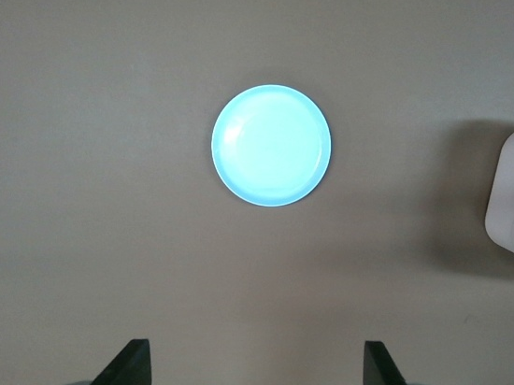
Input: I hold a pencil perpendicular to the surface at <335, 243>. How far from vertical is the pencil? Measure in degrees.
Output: Approximately 0 degrees.
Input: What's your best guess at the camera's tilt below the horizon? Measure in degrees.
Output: Approximately 83 degrees.
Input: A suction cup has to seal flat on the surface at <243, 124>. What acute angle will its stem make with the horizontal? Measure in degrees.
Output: Approximately 86 degrees.
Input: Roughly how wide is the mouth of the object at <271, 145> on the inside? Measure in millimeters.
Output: Approximately 172 mm.
